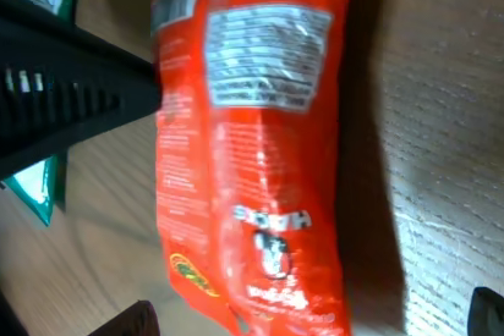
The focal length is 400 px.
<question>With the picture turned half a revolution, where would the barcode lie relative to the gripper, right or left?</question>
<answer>Right.</answer>
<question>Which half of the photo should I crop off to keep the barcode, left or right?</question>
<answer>Right.</answer>
